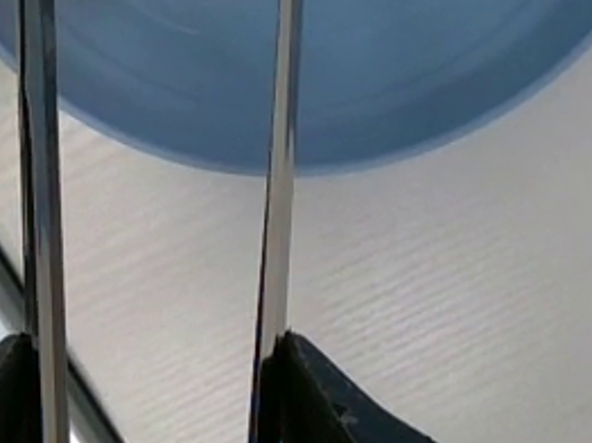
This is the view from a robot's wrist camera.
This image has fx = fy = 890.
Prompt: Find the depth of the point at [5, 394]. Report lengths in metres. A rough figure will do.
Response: 0.11

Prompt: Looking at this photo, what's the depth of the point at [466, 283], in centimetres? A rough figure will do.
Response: 27

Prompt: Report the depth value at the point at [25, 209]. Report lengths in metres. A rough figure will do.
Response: 0.25

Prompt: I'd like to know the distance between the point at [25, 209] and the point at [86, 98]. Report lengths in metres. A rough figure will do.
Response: 0.05

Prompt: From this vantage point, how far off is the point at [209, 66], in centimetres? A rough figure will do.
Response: 24

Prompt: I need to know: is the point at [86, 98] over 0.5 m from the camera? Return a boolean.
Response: false

